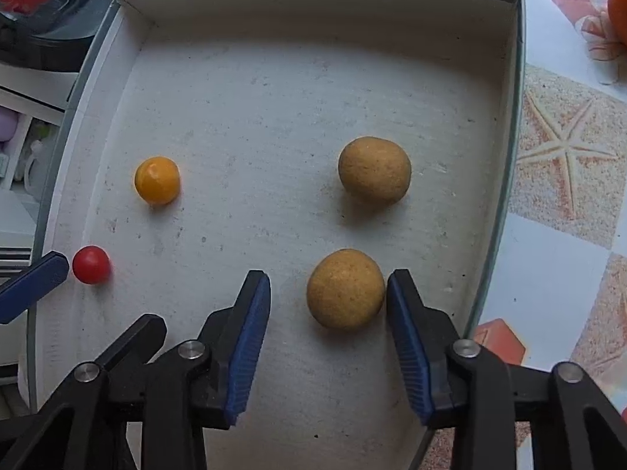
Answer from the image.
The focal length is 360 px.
<question>Would the left-right distance between the orange @ (157, 174) and the tan round fruit @ (346, 283) start shrinking if the orange @ (157, 174) rolled toward the right of the picture?</question>
<answer>yes</answer>
<question>From the camera's view, does putting your hand on the left side of the tan round fruit @ (346, 283) and pushing move the tan round fruit @ (346, 283) toward the orange @ (157, 174)?</question>
<answer>no</answer>
<question>Scanning this photo from bottom to top, which of the tan round fruit @ (346, 283) or the orange @ (157, 174) do you reach last?</question>
<answer>the orange</answer>
